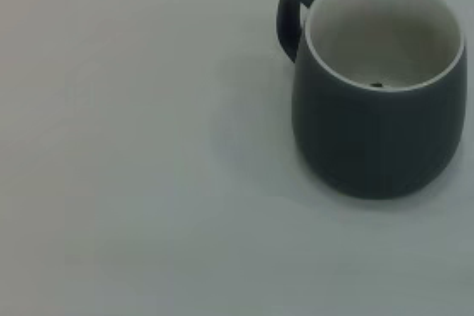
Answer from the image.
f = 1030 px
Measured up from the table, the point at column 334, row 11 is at 3 inches.
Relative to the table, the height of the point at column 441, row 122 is 2 inches.
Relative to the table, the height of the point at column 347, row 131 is 2 inches.
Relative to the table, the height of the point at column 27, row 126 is 0 inches.
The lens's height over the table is 18 inches.
